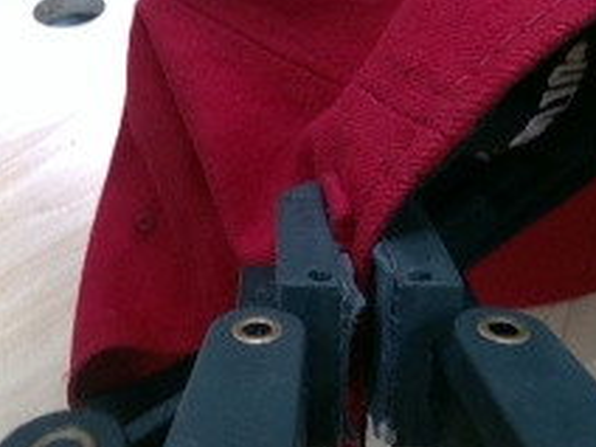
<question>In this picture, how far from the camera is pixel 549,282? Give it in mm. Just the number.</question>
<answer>215</answer>
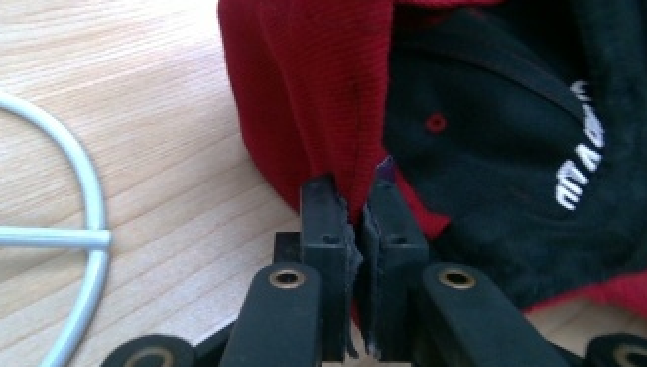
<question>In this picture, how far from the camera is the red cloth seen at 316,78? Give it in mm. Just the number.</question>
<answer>85</answer>
